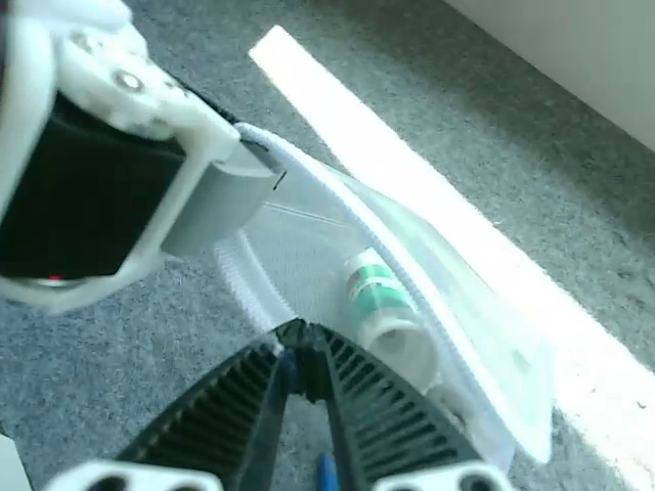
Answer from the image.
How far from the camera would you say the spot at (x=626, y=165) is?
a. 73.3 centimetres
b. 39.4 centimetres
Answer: b. 39.4 centimetres
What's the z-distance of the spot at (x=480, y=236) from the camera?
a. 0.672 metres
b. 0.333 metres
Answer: b. 0.333 metres
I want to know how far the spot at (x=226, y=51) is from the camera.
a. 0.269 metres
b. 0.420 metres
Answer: b. 0.420 metres
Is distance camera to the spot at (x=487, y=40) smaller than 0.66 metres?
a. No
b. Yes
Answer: b. Yes
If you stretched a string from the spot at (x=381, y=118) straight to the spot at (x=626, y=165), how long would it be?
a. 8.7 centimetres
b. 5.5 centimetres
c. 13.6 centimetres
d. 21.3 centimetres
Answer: d. 21.3 centimetres
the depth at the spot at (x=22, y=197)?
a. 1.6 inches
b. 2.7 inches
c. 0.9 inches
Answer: b. 2.7 inches
